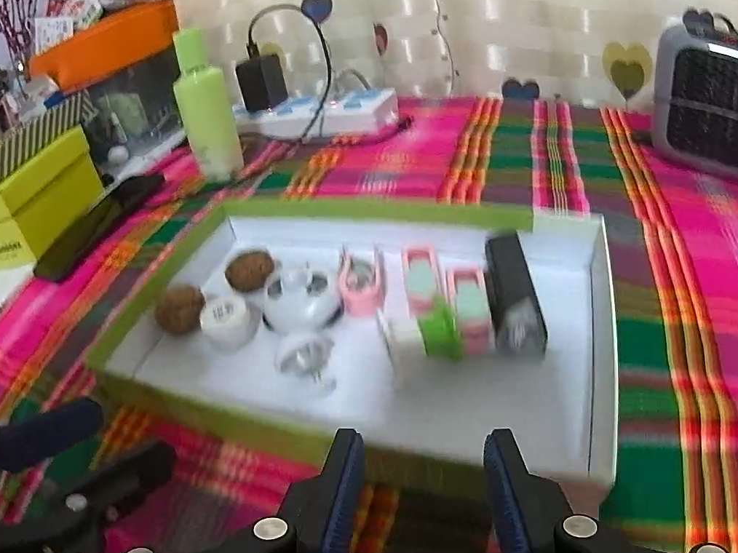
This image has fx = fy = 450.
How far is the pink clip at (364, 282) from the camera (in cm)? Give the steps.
True span ~ 2.5 cm
Opposite edges: (338, 282), (385, 283)
Apparent span = sqrt((385 - 338)**2 + (283 - 282)**2) = 47 px
Distance = focal length * true span / apparent span = 450 * 2.5 / 47 = 23.9 cm
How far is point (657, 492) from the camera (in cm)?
14.9
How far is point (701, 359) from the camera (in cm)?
18.9
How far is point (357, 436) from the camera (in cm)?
11.3
